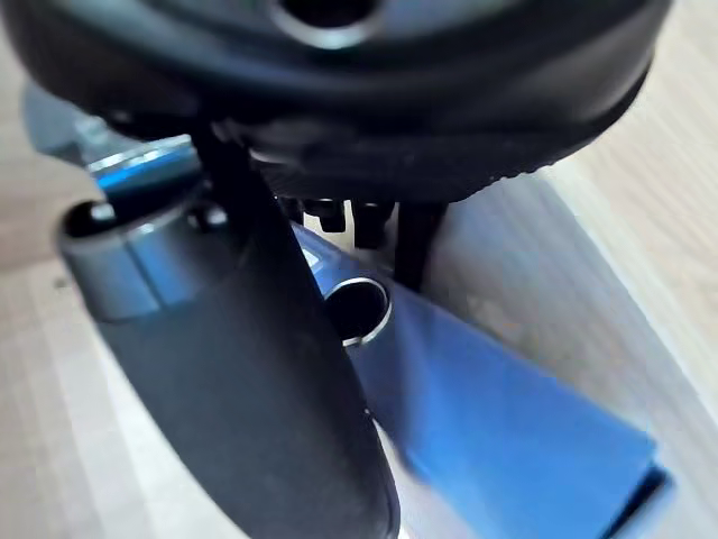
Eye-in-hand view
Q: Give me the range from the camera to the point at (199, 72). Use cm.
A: 4.2 cm.
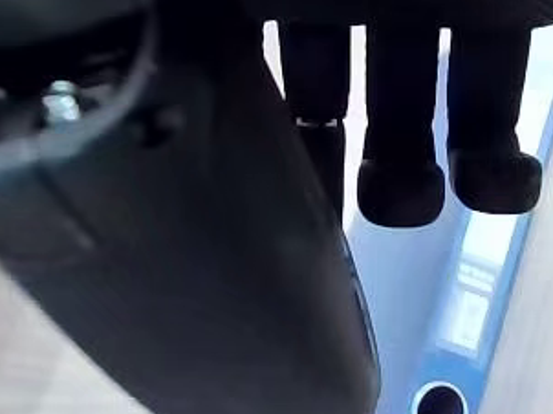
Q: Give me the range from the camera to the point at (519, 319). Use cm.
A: 23.1 cm.
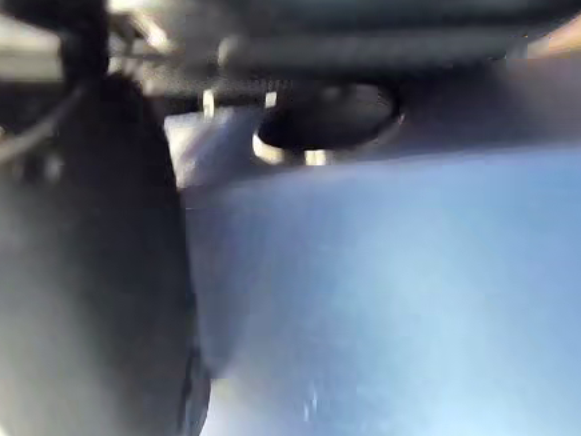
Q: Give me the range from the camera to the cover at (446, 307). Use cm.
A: 7.1 cm.
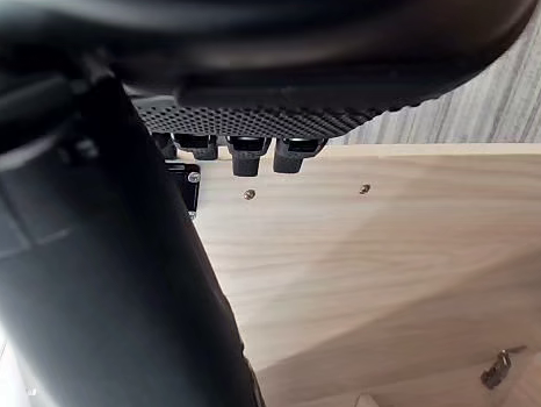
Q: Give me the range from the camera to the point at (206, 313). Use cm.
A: 6.4 cm.
